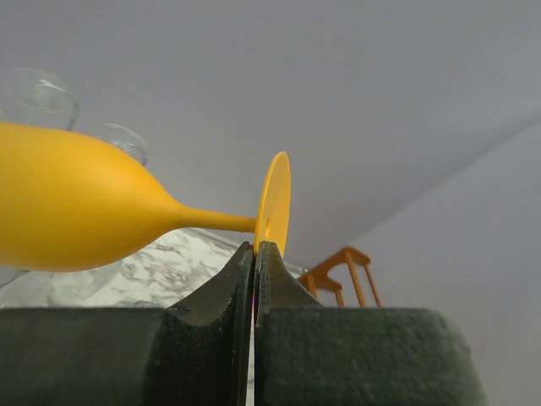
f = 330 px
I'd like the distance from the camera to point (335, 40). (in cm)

Around 63.2cm.

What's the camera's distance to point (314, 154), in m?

Around 0.845m.

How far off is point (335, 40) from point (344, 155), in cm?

Around 30.4cm.

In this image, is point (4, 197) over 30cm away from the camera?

No.

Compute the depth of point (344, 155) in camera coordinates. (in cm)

Around 86.4cm.

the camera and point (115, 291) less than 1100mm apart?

Yes.

